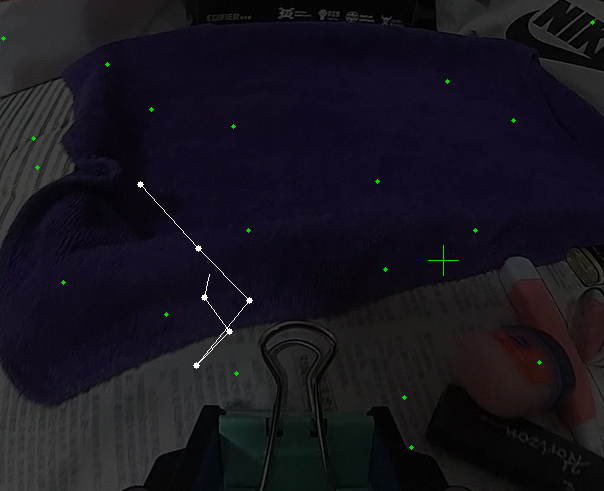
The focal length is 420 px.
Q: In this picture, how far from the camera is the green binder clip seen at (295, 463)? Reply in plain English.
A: In camera coordinates, the green binder clip seen at (295, 463) has a depth of 10.0 cm.
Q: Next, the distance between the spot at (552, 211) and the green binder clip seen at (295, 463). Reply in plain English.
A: The distance of the spot at (552, 211) from the green binder clip seen at (295, 463) is about 14.0 cm.
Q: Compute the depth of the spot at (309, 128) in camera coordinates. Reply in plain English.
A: As far as I can tell, the spot at (309, 128) is 22.9 cm from the camera.
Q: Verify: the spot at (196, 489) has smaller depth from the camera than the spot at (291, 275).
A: yes
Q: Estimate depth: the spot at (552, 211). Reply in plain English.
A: In this image, the depth of the spot at (552, 211) is roughly 15.4 cm.
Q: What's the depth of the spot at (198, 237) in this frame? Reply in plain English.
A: The camera sees the spot at (198, 237) at a depth of 12.2 cm.
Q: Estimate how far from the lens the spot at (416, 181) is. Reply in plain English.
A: Along the camera's viewing axis, the spot at (416, 181) is 20.5 cm out.
